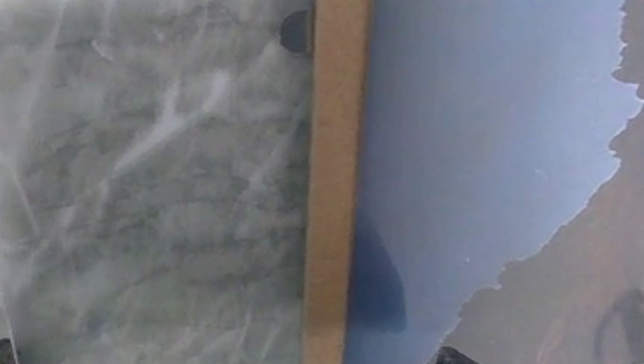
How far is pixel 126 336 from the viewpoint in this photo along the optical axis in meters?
0.149

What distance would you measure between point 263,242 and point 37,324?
1.87 inches

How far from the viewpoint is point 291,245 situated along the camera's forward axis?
0.495ft

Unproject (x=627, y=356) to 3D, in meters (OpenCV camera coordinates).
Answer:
(0.072, 0.041, 0.180)

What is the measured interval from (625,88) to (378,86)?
0.050 meters

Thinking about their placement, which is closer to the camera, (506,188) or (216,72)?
(216,72)

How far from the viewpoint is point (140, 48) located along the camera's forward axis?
0.423ft

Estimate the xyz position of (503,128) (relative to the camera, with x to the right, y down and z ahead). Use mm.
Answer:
(34, -10, 149)

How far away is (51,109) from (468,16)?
0.074 meters

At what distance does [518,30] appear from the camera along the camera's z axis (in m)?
0.143

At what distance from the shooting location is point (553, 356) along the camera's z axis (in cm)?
17.5

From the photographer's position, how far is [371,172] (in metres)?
0.146

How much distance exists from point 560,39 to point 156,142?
0.250 feet

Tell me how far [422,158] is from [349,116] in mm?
17

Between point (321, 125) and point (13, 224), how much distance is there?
5.9 centimetres

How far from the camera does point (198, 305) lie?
15.0 centimetres

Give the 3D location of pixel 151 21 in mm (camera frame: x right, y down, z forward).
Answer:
(-29, -27, 128)

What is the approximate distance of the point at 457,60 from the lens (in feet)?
0.466

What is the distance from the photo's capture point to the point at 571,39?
0.146m
